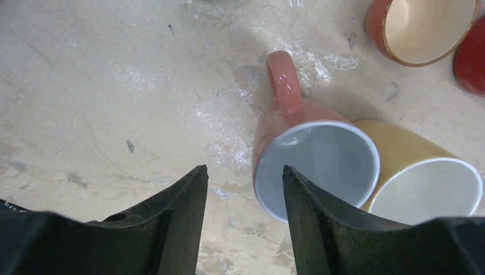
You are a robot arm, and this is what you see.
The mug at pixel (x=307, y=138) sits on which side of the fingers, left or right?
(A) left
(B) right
B
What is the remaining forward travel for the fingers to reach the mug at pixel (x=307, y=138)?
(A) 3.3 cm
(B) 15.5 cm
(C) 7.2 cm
C
